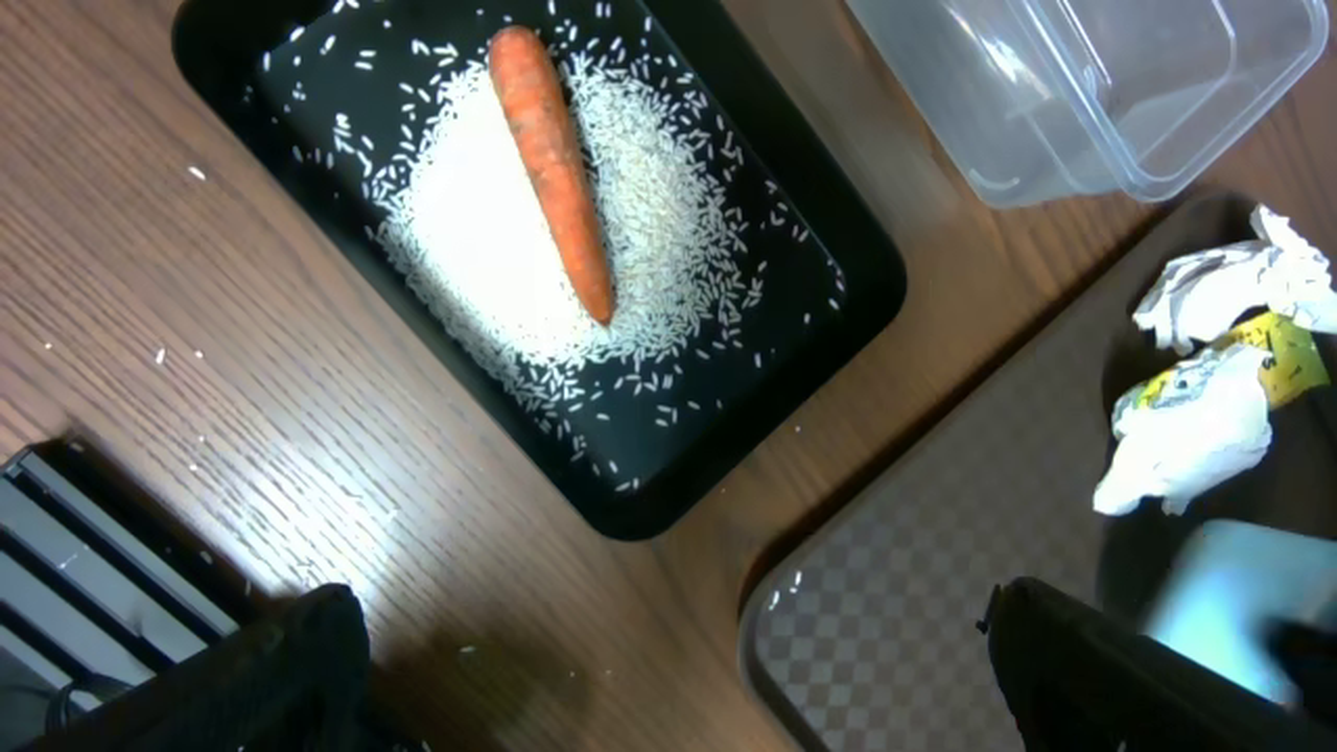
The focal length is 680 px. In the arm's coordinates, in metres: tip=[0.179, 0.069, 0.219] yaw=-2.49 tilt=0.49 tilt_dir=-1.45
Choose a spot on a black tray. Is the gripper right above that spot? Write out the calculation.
Black tray: at (838, 268)
Going straight down, the gripper lands at: (544, 432)
Offset right in the image ≈ 0.146 m
Offset up in the image ≈ 0.081 m
Image right, in the arm's axes = (cos(yaw), sin(yaw)) = (cos(-2.49), sin(-2.49)) = (-0.795, -0.606)
Image up, in the arm's axes = (-sin(yaw), cos(yaw)) = (0.606, -0.795)
Move = offset right · image right + offset up · image up = 0.146 · (-0.795, -0.606) + 0.081 · (0.606, -0.795) = (-0.067, -0.153) m
Goal = tip + move = (0.179, 0.069) + (-0.067, -0.153) = (0.112, -0.084) m
Distance to move = √((-0.067)² + (-0.153)²) = 0.167 m
Lined up (within 0.02 m)? 0.167 ≥ 0.02, so no
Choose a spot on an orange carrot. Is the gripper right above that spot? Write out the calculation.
Orange carrot: at (527, 84)
Going straight down, the gripper lands at: (544, 432)
Offset right in the image ≈ -0.010 m
Offset up in the image ≈ 0.148 m
Image right, in the arm's axes = (cos(yaw), sin(yaw)) = (cos(-2.49), sin(-2.49)) = (-0.795, -0.606)
Image up, in the arm's axes = (-sin(yaw), cos(yaw)) = (0.606, -0.795)
Move = offset right · image right + offset up · image up = -0.010 · (-0.795, -0.606) + 0.148 · (0.606, -0.795) = (0.098, -0.112) m
Goal = tip + move = (0.179, 0.069) + (0.098, -0.112) = (0.277, -0.043) m
Distance to move = √(0.098² + (-0.112)²) = 0.149 m
Lined up (within 0.02 m)? 0.149 ≥ 0.02, so no
